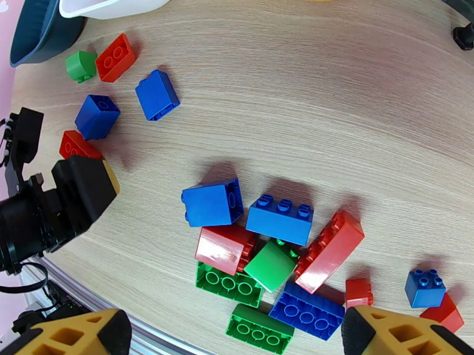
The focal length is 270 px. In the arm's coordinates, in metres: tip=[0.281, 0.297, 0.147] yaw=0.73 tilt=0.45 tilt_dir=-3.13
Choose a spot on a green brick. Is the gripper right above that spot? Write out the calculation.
Green brick: at (252, 327)
Spot straight below the gripper: (287, 237)
Gap right in the image ≈ -0.028 m
Gap up in the image ≈ -0.104 m
Image right, in the arm's axes = (cos(yaw), sin(yaw)) = (cos(0.73), sin(0.73)) = (0.745, 0.667)
Image up, in the arm's axes = (-sin(yaw), cos(yaw)) = (-0.667, 0.745)
Move = gap right × image right + gap up × image up = -0.028 × (0.745, 0.667) + (-0.104) × (-0.667, 0.745) = (0.049, -0.096) m
Goal = tip + move = (0.281, 0.297) + (0.049, -0.096) = (0.330, 0.201) m
Distance to move = √(0.049² + (-0.096)²) = 0.108 m
Lined up (within 0.02 m)? 0.108 ≥ 0.02, so no
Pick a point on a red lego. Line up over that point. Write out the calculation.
Red lego: at (341, 236)
Spot straight below the gripper: (287, 237)
Gap right in the image ≈ 0.041 m
Gap up in the image ≈ 0.004 m
Image right, in the arm's axes = (cos(yaw), sin(yaw)) = (cos(0.73), sin(0.73)) = (0.745, 0.667)
Image up, in the arm's axes = (-sin(yaw), cos(yaw)) = (-0.667, 0.745)
Move = gap right × image right + gap up × image up = 0.041 × (0.745, 0.667) + 0.004 × (-0.667, 0.745) = (0.028, 0.030) m
Goal = tip + move = (0.281, 0.297) + (0.028, 0.030) = (0.309, 0.327) m
Distance to move = √(0.028² + 0.030²) = 0.041 m
Lined up to begin with (within 0.02 m)? 0.041 ≥ 0.02, so no
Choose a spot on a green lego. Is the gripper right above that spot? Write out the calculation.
Green lego: at (80, 63)
Spot straight below the gripper: (287, 237)
Gap right in the image ≈ -0.228 m
Gap up in the image ≈ 0.174 m
Image right, in the arm's axes = (cos(yaw), sin(yaw)) = (cos(0.73), sin(0.73)) = (0.745, 0.667)
Image up, in the arm's axes = (-sin(yaw), cos(yaw)) = (-0.667, 0.745)
Move = gap right × image right + gap up × image up = -0.228 × (0.745, 0.667) + 0.174 × (-0.667, 0.745) = (-0.286, -0.022) m
Goal = tip + move = (0.281, 0.297) + (-0.286, -0.022) = (-0.005, 0.275) m
Distance to move = √((-0.286)² + (-0.022)²) = 0.287 m
Lined up (within 0.02 m)? 0.287 ≥ 0.02, so no
